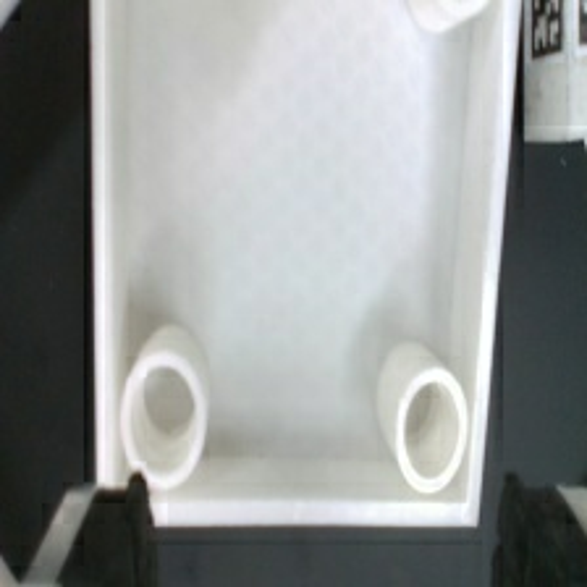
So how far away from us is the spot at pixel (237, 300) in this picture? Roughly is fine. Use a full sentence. The estimated depth of the spot at pixel (237, 300) from the camera is 19 centimetres.
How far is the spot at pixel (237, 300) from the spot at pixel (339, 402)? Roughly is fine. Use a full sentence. In the real scene, the spot at pixel (237, 300) and the spot at pixel (339, 402) are separated by 6 centimetres, point to point.
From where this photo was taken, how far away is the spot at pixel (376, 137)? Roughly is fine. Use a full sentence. From the lens, the spot at pixel (376, 137) is about 19 centimetres away.
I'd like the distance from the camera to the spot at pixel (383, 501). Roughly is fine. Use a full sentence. The distance between the lens and the spot at pixel (383, 501) is 18 centimetres.
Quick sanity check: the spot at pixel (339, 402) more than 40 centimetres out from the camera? nope
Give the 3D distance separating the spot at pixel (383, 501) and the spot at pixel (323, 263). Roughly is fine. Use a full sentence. From the spot at pixel (383, 501) to the spot at pixel (323, 263) it is 7 centimetres.
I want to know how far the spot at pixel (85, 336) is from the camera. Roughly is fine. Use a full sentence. From the viewpoint of this photo, the spot at pixel (85, 336) is 19 centimetres away.
